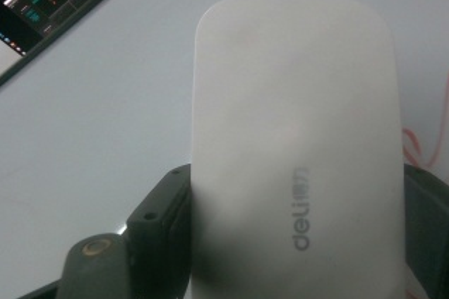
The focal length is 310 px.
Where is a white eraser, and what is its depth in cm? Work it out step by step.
Location: (297, 175)
Opposite edges: (192, 165), (401, 165)
Span in pixels = 401 - 192 = 209 px
Actual span ~ 6.0 cm
Depth = focal length * actual span / span in pixels = 310 * 6.0 / 209 = 8.9 cm
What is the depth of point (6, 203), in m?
0.110
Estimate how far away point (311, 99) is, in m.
0.088
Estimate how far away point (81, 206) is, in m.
0.113
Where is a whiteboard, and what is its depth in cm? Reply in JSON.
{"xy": [79, 131], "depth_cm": 11.6}
